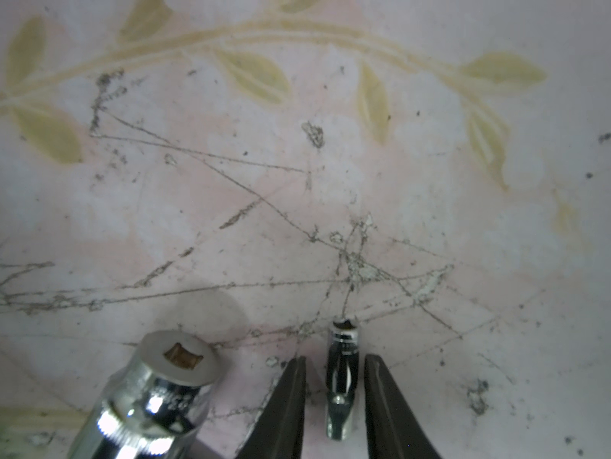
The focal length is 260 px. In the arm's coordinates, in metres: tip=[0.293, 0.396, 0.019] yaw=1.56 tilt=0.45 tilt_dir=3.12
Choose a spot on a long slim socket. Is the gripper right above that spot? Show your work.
Long slim socket: pixel (342, 362)
Spot straight below the gripper: (334, 370)
Gap right in the image ≈ 0.003 m
Gap up in the image ≈ 0.005 m
Image right, in the arm's axes = (cos(yaw), sin(yaw)) = (cos(1.56), sin(1.56)) = (0.011, 1.000)
Image up, in the arm's axes = (-sin(yaw), cos(yaw)) = (-1.000, 0.011)
Move = gap right × image right + gap up × image up = 0.003 × (0.011, 1.000) + 0.005 × (-1.000, 0.011) = (-0.005, 0.003) m
Goal = tip + move = (0.293, 0.396) + (-0.005, 0.003) = (0.288, 0.399) m
Distance to move = √((-0.005)² + 0.003²) = 0.006 m
Lined up (within 0.02 m)? 0.006 < 0.02, so yes
